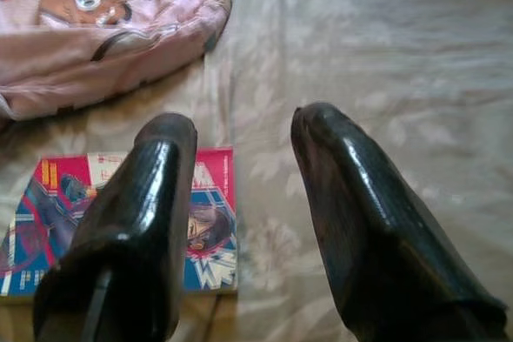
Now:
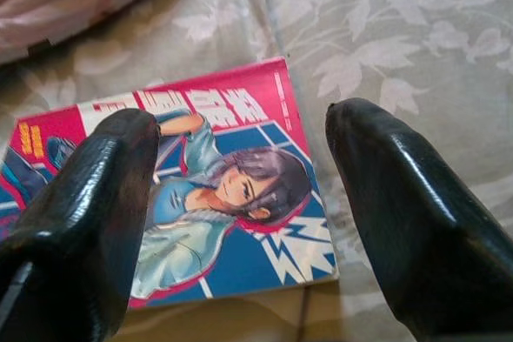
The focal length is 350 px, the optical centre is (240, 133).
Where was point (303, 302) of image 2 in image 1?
[214, 305]
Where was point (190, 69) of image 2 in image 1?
hidden
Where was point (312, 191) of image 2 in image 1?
[231, 234]
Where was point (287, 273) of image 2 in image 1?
[206, 282]
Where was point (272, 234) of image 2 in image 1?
[202, 258]
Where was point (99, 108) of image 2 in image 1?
[102, 159]
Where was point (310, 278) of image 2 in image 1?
[219, 287]
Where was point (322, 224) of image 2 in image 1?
[232, 257]
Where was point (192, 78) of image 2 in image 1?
hidden
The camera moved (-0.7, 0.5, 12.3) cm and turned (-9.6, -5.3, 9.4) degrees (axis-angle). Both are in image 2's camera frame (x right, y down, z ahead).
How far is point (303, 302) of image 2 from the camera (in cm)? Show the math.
Same point in image 1: (214, 305)
Lens distortion: small
With the camera's turn undone = (214, 305) rotated by (9.6, 5.3, -9.4) degrees = (269, 237)
Disparity in y = 237 − 302 = -65 px
Pixels from centre = 237 − 133 = 104 px
Depth = (focal length × move down − pixels from centre × move ahead) ÷ disparity = (350 × 0.5 − 104 × 12.3) ÷ (-65) = (175 − 1279.2) ÷ (-65) = -1104.2 ÷ (-65) = 17.0 cm
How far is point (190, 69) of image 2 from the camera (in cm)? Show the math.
Same point in image 1: hidden, so can't triangulate
Depth ≈ 25.9 cm
